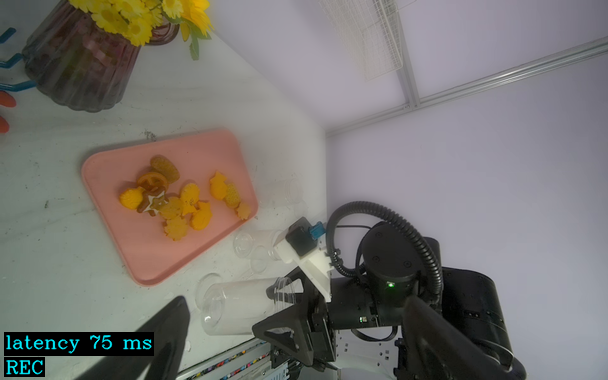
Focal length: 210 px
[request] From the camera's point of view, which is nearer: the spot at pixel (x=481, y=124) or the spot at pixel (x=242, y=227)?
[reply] the spot at pixel (x=242, y=227)
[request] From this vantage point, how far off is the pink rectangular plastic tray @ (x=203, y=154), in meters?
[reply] 0.481 metres
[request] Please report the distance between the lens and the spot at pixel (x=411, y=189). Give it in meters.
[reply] 0.823 metres
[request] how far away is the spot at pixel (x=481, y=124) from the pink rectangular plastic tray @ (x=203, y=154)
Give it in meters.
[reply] 0.889 metres
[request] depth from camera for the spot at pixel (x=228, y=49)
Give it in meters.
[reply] 0.581 metres
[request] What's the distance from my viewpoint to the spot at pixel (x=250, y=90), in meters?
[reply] 0.635 metres
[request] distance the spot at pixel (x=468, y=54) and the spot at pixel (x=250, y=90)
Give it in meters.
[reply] 0.664 metres
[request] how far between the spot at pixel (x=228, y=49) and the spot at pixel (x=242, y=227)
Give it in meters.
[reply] 0.452 metres
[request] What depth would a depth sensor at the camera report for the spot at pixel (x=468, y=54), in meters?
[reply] 0.640 metres
